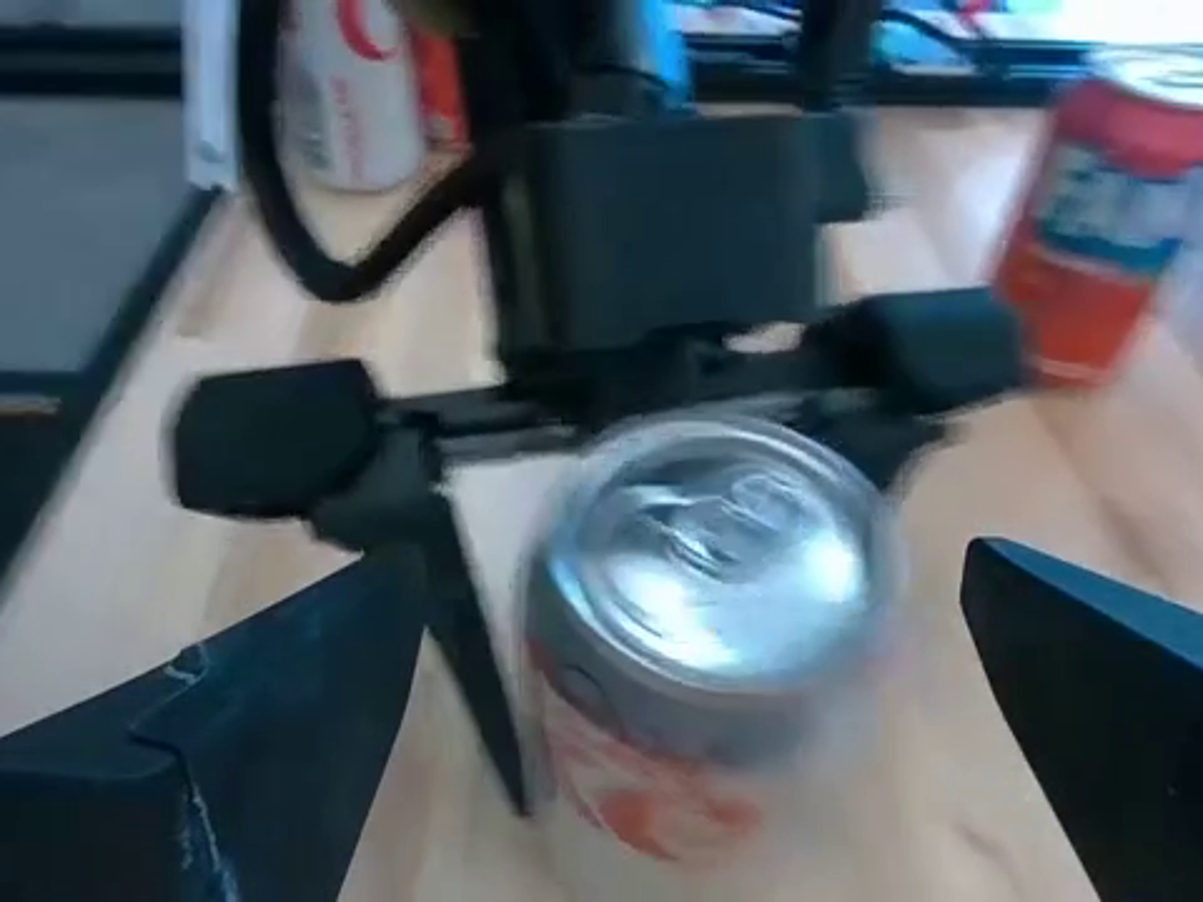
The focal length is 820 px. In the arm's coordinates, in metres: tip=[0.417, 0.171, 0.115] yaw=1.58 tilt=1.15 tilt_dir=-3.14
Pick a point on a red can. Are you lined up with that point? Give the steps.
Red can: pixel (1146, 141)
Where the gripper would land if lowered vertically: (705, 649)
Gap right in the image ≈ 0.157 m
Gap up in the image ≈ 0.196 m
Image right, in the arm's axes = (cos(yaw), sin(yaw)) = (cos(1.58), sin(1.58)) = (-0.009, 1.000)
Image up, in the arm's axes = (-sin(yaw), cos(yaw)) = (-1.000, -0.009)
Move = gap right * image right + gap up * image up = 0.157 * (-0.009, 1.000) + 0.196 * (-1.000, -0.009) = (-0.197, 0.155) m
New position = tip + move = (0.417, 0.171) + (-0.197, 0.155) = (0.220, 0.326) m
Distance to move = sqrt((-0.197)^2 + 0.155^2) = 0.251 m
Lined up (within 0.02 m)? 0.251 >= 0.02, so no
